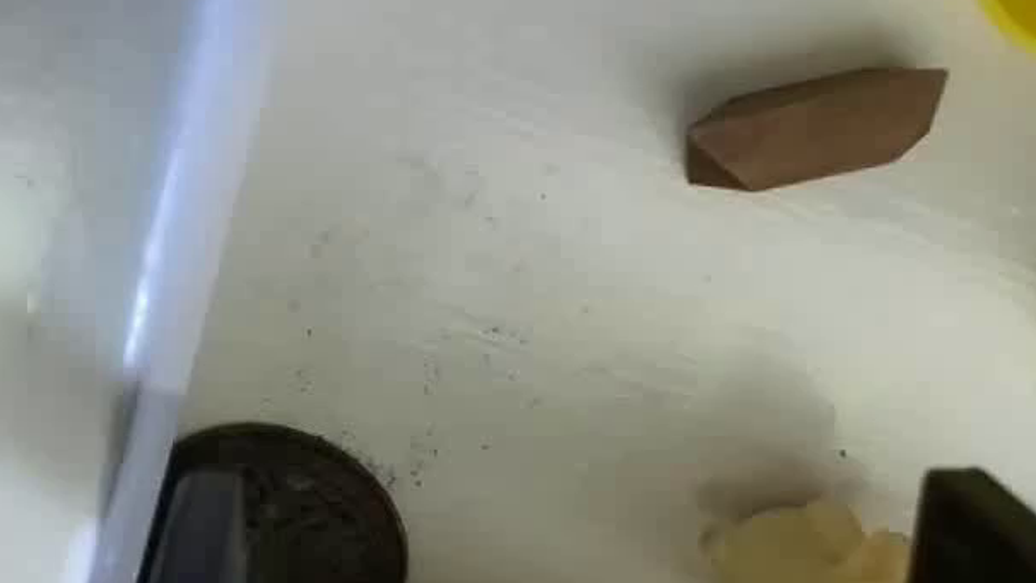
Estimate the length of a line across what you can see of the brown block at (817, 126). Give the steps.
True size ≈ 2.6 cm
Edge pixels: (807, 79), (828, 176)
Apparent size = √((828 − 807)² + (176 − 79)²) = 99 px
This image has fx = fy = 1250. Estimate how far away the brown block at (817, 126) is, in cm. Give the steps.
Depth = focal length × true size / apparent size = 1250 × 2.6 / 99 = 32.8 cm
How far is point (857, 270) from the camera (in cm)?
35.2
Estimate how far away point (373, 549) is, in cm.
40.4
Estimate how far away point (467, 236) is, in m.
0.362
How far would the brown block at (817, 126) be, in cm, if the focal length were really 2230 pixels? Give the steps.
Depth = focal length × true size / apparent size = 2230 × 2.6 / 99 = 58.6 cm
